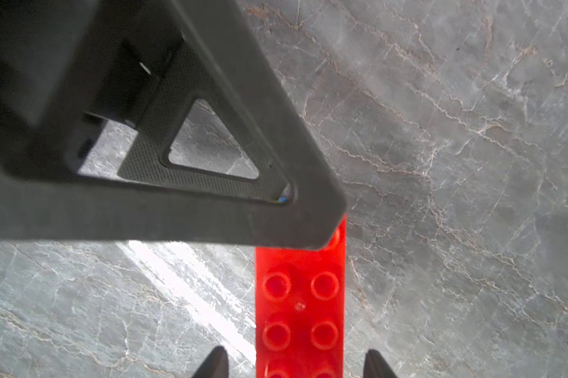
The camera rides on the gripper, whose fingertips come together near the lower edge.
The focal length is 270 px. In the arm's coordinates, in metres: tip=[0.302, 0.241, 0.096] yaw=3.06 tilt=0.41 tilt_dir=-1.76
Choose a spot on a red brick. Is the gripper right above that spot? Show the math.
Red brick: at (299, 312)
Where the gripper would land: (295, 365)
Gap right in the picture ≈ 0.001 m
Gap up in the picture ≈ 0.020 m
Picture right, in the arm's axes = (cos(yaw), sin(yaw)) = (cos(3.06), sin(3.06)) = (-0.997, 0.082)
Picture up, in the arm's axes = (-sin(yaw), cos(yaw)) = (-0.082, -0.997)
Move = gap right × picture right + gap up × picture up = 0.001 × (-0.997, 0.082) + 0.020 × (-0.082, -0.997) = (-0.003, -0.020) m
New position = tip + move = (0.302, 0.241) + (-0.003, -0.020) = (0.299, 0.221) m
Length of the move = √((-0.003)² + (-0.020)²) = 0.02022 m
Lined up (within 0.02 m)? 0.02022 ≥ 0.02, so no
